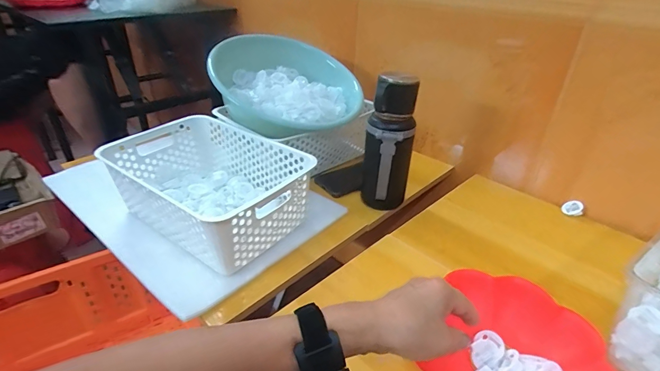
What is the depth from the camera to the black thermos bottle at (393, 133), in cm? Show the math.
Edge pixels: (398, 73), (379, 210)
Real size across the line of sight ≈ 23.4 cm
Size in pixels = √((398 − 379)² + (210 − 73)²) = 138 px
Focal length ≈ 370 px
Depth = focal length × real size ÷ size in pixels = 370 × 23.4 ÷ 138 = 62.7 cm
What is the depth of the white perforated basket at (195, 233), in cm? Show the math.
Edge pixels: (97, 148), (299, 225)
Real size across the line of sight ≈ 35.5 cm
Size in pixels = √((299 − 97)² + (225 − 148)²) = 216 px
Depth = focal length × real size ÷ size in pixels = 370 × 35.5 ÷ 216 = 60.8 cm
